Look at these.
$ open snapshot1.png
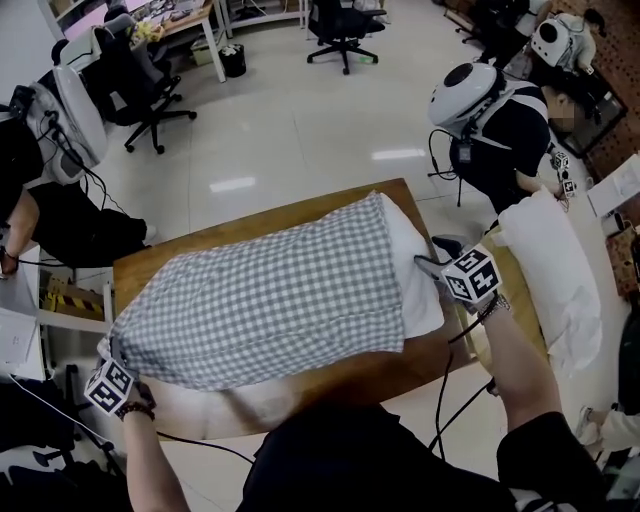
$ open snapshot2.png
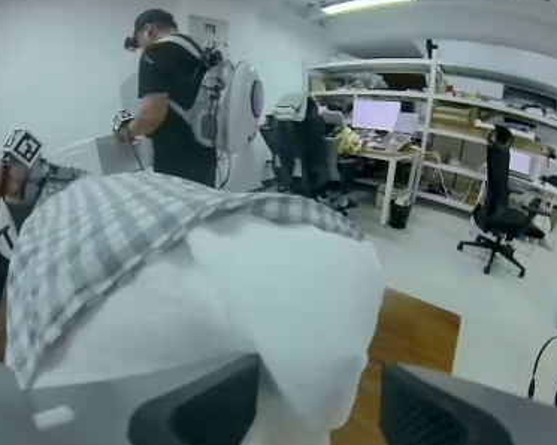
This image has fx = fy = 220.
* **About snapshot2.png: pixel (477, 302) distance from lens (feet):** 3.5
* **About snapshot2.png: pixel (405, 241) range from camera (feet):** 5.9
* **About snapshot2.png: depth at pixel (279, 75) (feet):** 9.0
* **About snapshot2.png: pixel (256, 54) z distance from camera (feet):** 7.9
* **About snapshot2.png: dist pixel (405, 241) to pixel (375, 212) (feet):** 1.9
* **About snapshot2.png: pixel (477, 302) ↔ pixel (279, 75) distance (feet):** 10.5
